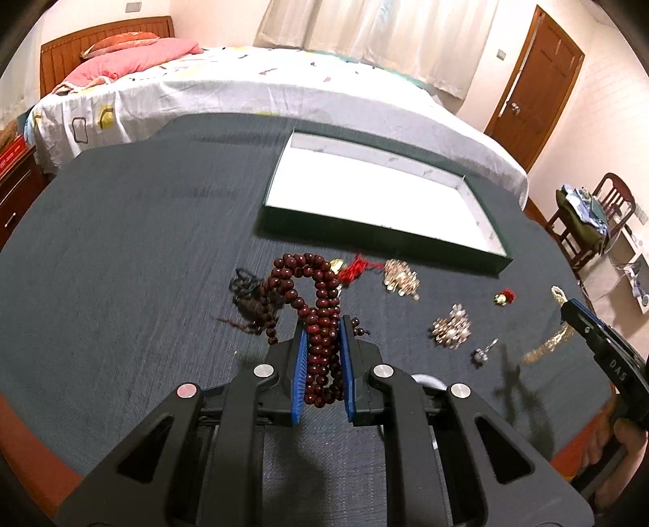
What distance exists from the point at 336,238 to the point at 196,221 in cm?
15.3

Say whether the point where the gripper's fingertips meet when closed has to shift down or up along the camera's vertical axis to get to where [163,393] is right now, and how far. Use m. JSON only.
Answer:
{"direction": "down", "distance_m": 0.061}

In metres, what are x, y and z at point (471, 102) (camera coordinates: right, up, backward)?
(1.256, 1.361, -1.535)

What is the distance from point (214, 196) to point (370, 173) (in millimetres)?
238

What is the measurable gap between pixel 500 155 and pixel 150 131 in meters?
1.017

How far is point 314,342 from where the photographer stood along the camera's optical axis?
0.104 metres

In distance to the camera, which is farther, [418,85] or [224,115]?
[418,85]

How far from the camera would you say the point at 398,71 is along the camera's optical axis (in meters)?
1.390

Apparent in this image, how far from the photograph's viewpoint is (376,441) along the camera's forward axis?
14.8cm

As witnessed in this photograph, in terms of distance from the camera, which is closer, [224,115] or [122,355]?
[122,355]

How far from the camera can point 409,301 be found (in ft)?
0.776

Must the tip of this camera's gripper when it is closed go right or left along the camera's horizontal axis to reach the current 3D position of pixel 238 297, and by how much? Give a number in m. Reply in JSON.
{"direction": "left", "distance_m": 0.071}

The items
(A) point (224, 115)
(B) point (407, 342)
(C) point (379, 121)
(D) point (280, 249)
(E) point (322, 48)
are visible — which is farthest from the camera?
(E) point (322, 48)

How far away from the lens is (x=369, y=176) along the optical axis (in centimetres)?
36.8

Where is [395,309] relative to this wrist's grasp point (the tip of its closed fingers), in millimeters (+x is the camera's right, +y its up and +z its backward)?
(67, -10, -97)

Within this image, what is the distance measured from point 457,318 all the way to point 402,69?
1.926 meters

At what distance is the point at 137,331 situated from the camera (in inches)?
6.18

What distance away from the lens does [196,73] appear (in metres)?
0.519

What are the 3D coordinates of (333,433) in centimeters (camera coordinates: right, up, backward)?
(0.6, -12.2, -14.8)

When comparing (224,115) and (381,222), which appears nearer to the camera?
(381,222)

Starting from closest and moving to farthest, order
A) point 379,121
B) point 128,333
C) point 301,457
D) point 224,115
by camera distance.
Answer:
1. point 301,457
2. point 128,333
3. point 224,115
4. point 379,121

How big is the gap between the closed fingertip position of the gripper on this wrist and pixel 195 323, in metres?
0.114

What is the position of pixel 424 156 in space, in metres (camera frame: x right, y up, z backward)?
(0.239, 0.251, -0.526)

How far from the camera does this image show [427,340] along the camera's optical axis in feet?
0.697

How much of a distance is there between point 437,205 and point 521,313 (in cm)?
21.3

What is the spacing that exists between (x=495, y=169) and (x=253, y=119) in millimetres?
680

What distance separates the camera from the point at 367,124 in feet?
1.766
